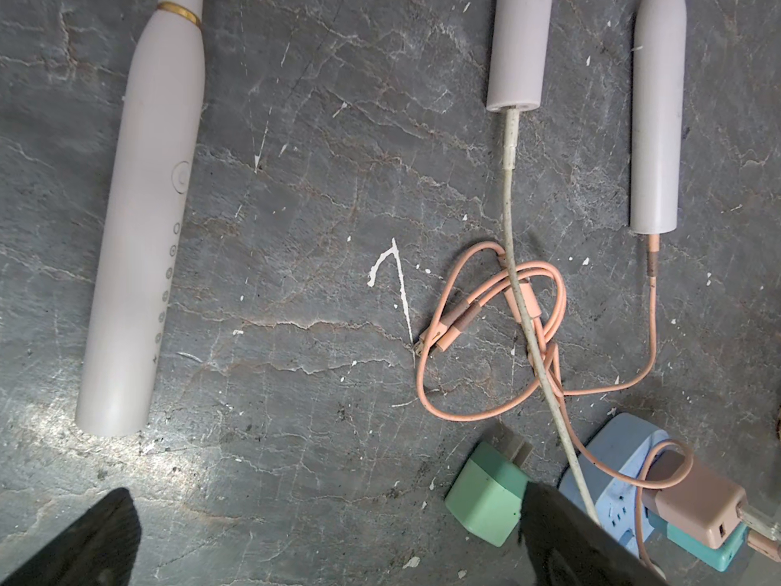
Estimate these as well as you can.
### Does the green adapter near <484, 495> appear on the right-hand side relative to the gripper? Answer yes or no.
Yes.

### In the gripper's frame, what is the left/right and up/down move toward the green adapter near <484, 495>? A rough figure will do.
The gripper should go 0.09 m right and 0.12 m down.

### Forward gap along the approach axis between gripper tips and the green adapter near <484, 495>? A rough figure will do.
Around 0.10 m forward.

